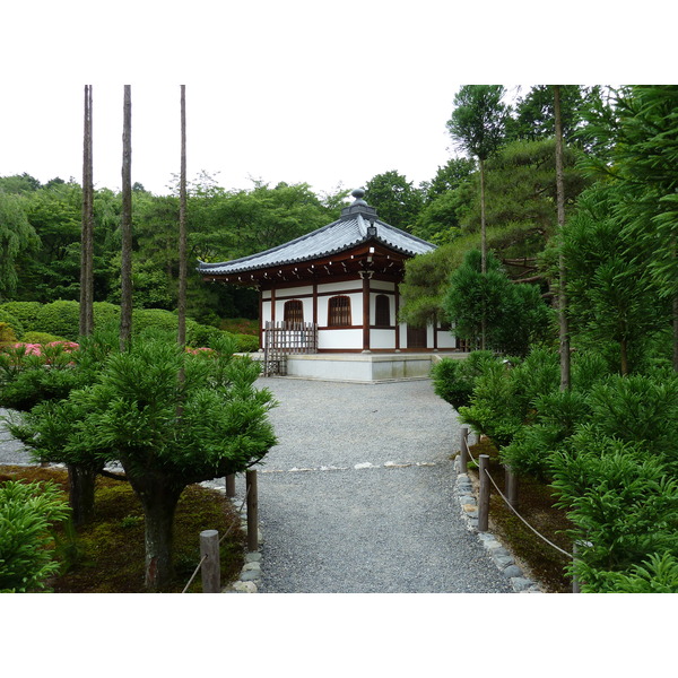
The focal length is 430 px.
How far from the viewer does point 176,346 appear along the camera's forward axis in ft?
5.66

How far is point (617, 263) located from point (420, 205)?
19.1 m

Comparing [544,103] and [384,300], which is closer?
[544,103]

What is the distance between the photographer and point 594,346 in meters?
2.08

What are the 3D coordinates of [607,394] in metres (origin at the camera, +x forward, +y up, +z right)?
(1.52, -0.20, 0.95)

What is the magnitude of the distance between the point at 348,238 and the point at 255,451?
866 cm

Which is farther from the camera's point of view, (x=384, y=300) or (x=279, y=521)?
(x=384, y=300)

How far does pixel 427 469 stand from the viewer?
12.0 feet

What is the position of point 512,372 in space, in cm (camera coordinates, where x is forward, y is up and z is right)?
(287, -22, 116)

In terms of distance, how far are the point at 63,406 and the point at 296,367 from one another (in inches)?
298

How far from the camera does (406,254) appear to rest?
28.3ft

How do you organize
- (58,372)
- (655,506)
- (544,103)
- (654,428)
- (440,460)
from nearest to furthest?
(655,506)
(654,428)
(58,372)
(544,103)
(440,460)

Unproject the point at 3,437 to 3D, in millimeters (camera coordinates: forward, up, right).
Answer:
(4910, -1130, -3829)

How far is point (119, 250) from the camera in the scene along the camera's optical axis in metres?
9.84

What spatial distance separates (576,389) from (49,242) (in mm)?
14418

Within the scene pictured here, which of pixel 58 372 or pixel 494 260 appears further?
pixel 494 260

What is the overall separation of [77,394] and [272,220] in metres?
13.9

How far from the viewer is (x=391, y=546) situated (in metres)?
2.35

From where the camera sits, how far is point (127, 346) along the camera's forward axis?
6.09 ft

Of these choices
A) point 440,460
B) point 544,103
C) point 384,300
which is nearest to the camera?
point 544,103

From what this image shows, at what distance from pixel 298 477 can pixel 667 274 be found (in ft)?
9.73

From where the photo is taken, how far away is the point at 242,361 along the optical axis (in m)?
2.04

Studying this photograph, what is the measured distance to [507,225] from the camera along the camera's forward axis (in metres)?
5.40
